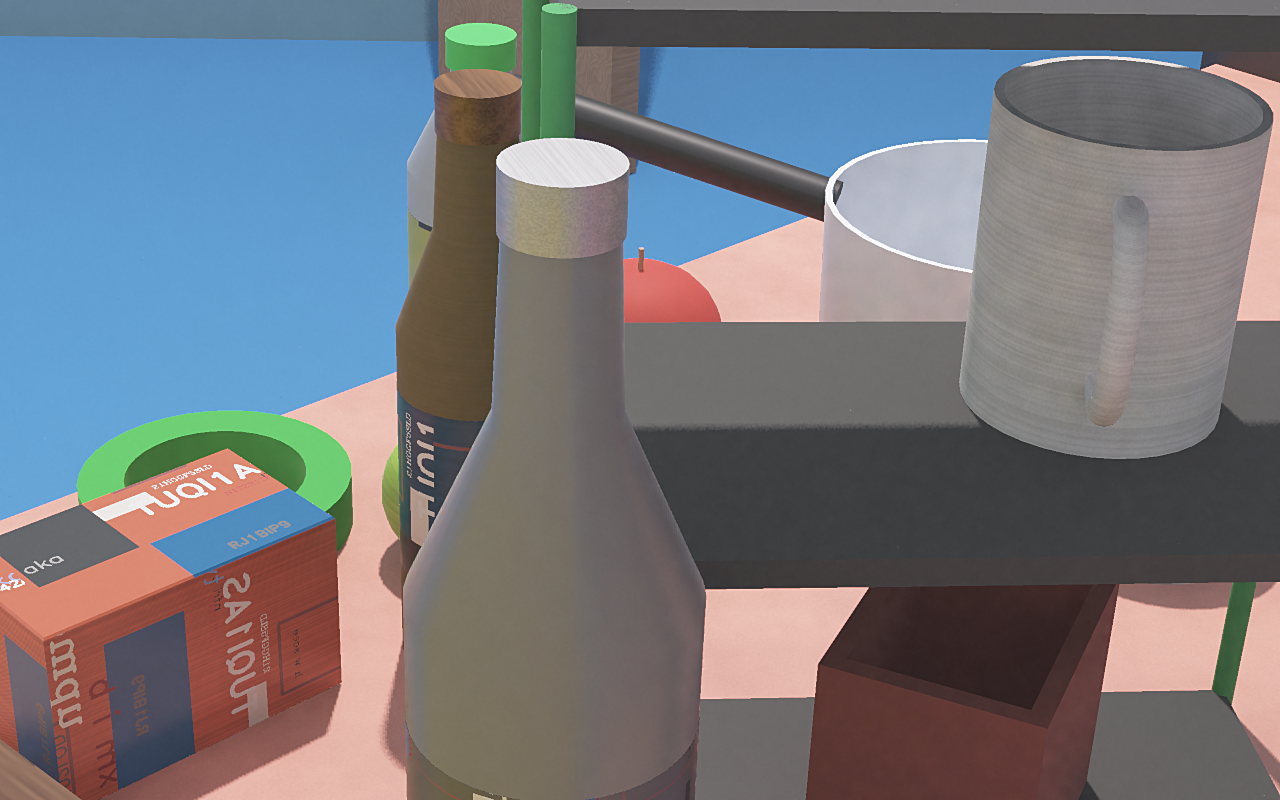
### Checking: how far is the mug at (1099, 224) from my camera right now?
0.607 m

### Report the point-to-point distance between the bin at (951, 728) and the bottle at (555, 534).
0.206 m

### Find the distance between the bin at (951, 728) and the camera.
0.649 m

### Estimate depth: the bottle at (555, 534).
0.493 m

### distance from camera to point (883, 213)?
1.076 m

